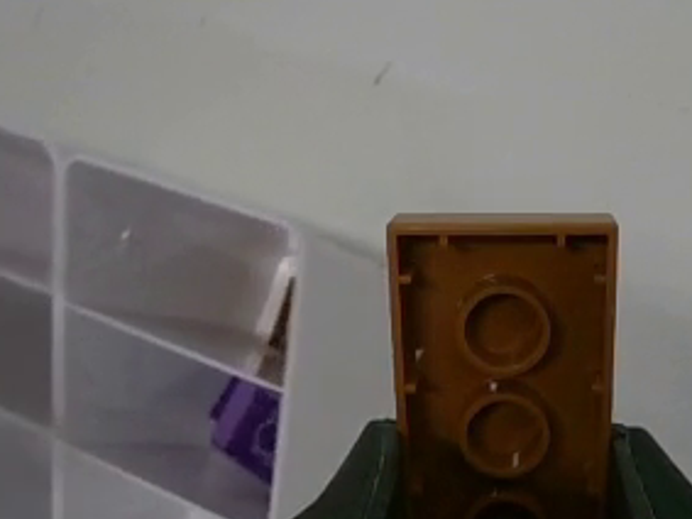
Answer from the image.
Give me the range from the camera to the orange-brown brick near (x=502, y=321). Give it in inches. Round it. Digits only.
5
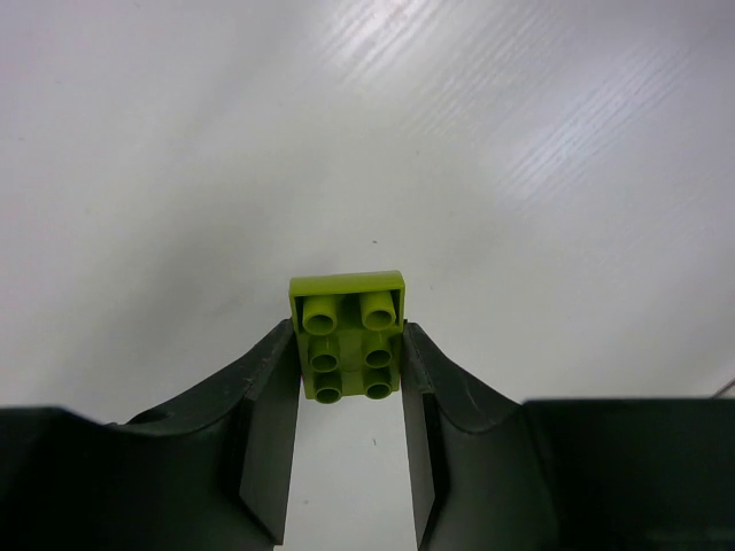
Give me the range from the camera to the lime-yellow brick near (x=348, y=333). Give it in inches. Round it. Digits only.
5
